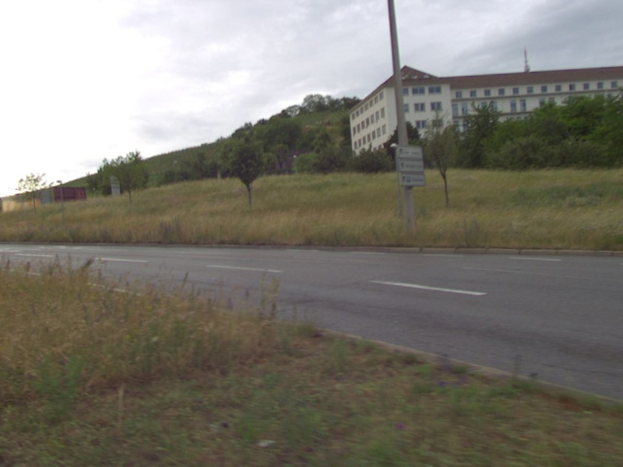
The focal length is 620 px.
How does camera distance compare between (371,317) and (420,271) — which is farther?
(420,271)

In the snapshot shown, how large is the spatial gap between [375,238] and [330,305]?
14.2 meters

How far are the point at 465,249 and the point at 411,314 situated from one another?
12.6m

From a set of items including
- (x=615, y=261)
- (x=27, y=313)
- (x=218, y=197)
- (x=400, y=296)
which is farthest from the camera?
(x=218, y=197)

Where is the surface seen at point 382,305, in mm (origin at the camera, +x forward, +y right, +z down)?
(9508, 1028, 1040)

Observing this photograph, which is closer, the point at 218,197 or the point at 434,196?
the point at 434,196

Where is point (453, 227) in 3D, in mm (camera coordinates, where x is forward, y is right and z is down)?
(22996, 4985, -219)

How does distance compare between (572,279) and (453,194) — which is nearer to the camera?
(572,279)

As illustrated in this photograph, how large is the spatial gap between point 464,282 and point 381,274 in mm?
1896

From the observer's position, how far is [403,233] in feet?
75.8

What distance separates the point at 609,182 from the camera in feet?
118

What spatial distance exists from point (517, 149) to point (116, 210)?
35508 mm

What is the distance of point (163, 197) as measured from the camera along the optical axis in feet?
181

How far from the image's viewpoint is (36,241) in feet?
119

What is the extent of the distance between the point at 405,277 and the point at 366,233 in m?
11.9

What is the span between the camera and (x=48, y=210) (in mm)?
58275

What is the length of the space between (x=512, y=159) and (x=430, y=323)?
2027 inches

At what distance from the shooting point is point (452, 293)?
1037 centimetres

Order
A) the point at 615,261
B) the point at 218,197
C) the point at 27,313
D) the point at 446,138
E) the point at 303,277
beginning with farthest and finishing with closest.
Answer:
the point at 218,197, the point at 446,138, the point at 615,261, the point at 303,277, the point at 27,313

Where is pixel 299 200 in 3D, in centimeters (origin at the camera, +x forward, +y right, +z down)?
(4703, -106, -243)

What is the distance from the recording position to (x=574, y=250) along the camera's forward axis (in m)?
19.0

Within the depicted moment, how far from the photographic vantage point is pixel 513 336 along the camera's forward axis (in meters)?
7.27

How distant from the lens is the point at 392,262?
15887 millimetres
